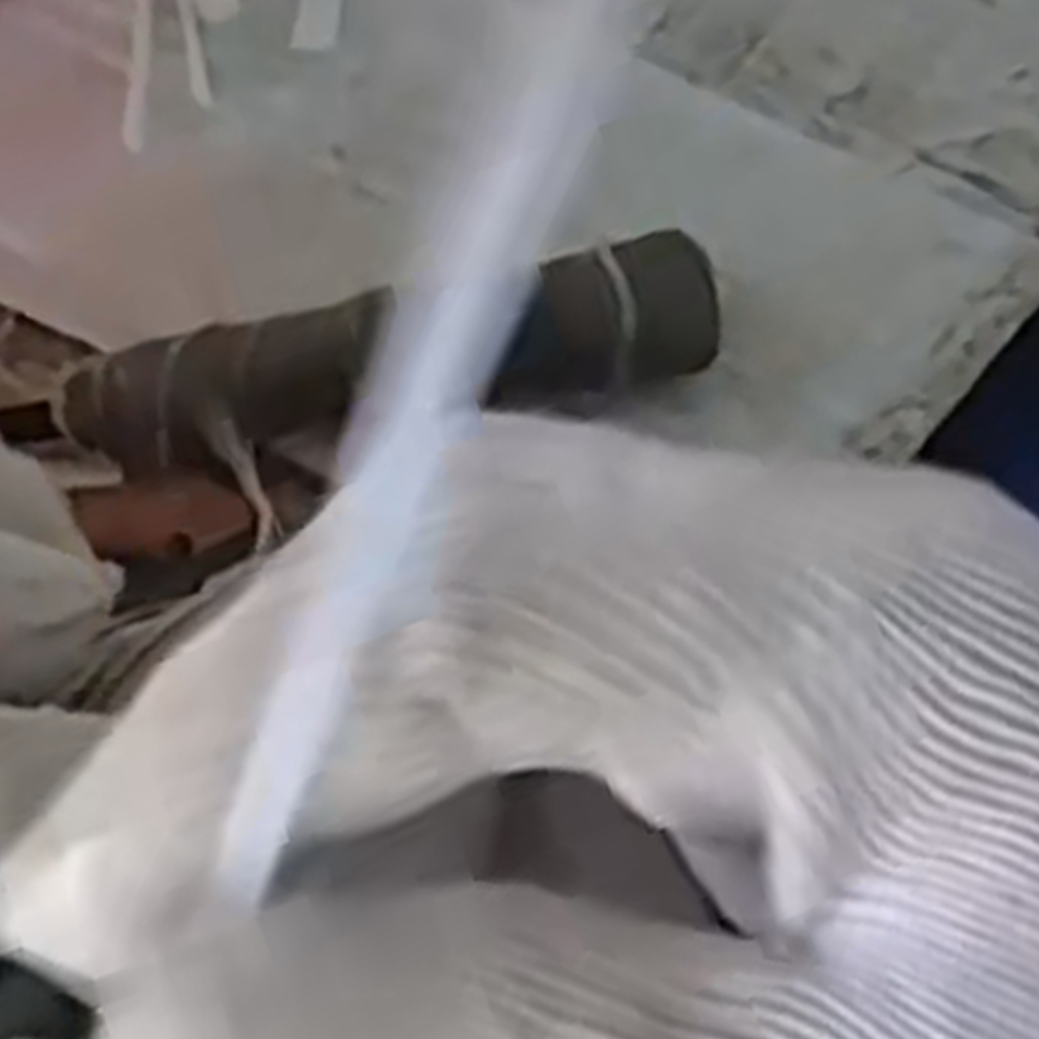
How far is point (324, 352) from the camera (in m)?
0.378
